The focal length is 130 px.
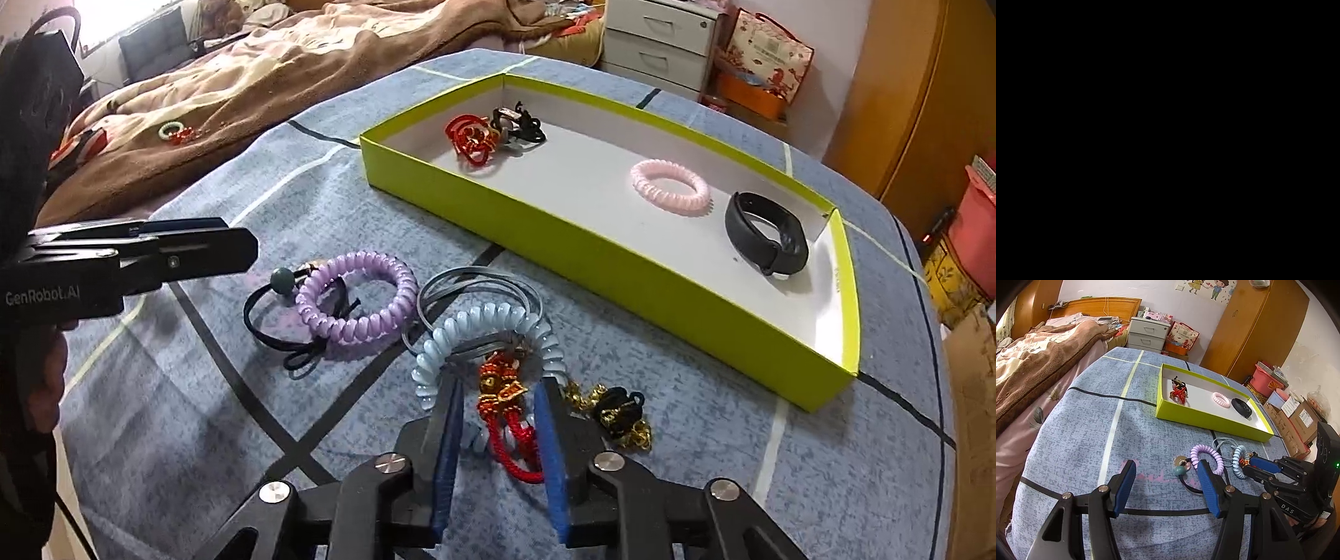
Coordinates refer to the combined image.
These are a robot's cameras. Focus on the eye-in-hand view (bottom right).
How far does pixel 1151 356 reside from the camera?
0.38 metres

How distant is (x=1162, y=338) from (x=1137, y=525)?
4.700 ft

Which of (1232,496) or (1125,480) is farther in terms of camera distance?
(1125,480)

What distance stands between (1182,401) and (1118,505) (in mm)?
201

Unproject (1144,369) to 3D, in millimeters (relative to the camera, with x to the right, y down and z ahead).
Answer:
(-51, -140, 295)

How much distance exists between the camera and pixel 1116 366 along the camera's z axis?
0.888 ft

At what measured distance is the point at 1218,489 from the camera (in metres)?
0.07

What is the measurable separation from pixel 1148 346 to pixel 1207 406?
1.25m

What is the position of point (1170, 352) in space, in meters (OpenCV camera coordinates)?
(0.061, -0.930, 1.443)

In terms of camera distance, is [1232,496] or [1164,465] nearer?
[1232,496]

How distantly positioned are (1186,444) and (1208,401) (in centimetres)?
14.5

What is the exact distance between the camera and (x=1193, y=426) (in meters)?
0.21

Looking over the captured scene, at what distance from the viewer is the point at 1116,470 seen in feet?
0.42

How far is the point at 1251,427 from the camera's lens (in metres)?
0.21

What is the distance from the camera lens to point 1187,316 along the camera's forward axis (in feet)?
4.08

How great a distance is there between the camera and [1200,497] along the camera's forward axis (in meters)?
0.13

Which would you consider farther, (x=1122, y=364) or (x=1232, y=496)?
(x=1122, y=364)
